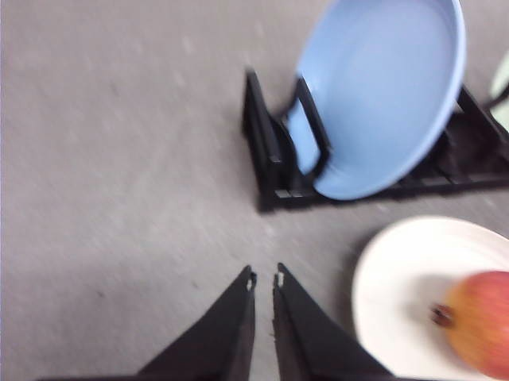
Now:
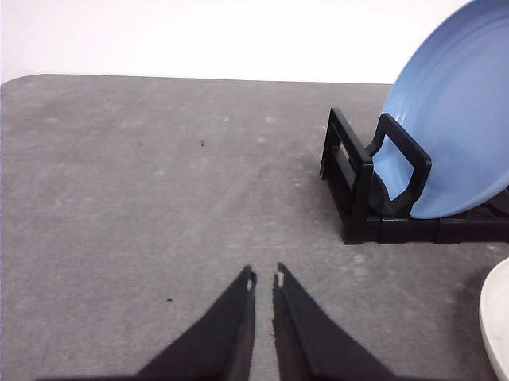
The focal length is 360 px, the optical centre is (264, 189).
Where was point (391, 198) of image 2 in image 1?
[300, 167]
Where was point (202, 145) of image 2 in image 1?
[114, 93]
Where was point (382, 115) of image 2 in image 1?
[298, 79]
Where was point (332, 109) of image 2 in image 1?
[248, 76]
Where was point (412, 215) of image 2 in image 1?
[317, 189]
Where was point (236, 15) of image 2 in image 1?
out of view
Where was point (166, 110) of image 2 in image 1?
[67, 36]
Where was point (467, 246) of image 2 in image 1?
[361, 208]
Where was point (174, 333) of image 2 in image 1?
[109, 327]
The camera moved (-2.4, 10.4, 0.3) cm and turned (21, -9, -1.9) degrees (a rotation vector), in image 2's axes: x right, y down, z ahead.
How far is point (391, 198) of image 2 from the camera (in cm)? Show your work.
Same point in image 1: (300, 167)
Lens distortion: small
Corrected for the turn = (300, 167) rotated by (-21, 9, 1.9) degrees = (361, 307)
Shift in y = 307 − 198 = 109 px
Pixels from centre = 307 − 189 = 118 px
Depth = (focal length × move down − pixels from centre × move ahead) ÷ shift = (360 × 10.4 − 118 × 0.3) ÷ 109 = (3744 − 35.4) ÷ 109 = 3708.6 ÷ 109 = 34.0 cm
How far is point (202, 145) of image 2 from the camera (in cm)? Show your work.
Same point in image 1: (114, 93)
Lens distortion: small
Corrected for the turn = (114, 93) rotated by (-21, 9, 1.9) degrees = (181, 225)
Shift in y = 225 − 145 = 80 px
Pixels from centre = 225 − 189 = 36 px
Depth = (focal length × move down − pixels from centre × move ahead) ÷ shift = (360 × 10.4 − 36 × 0.3) ÷ 80 = (3744 − 10.8) ÷ 80 = 3733.2 ÷ 80 = 46.7 cm
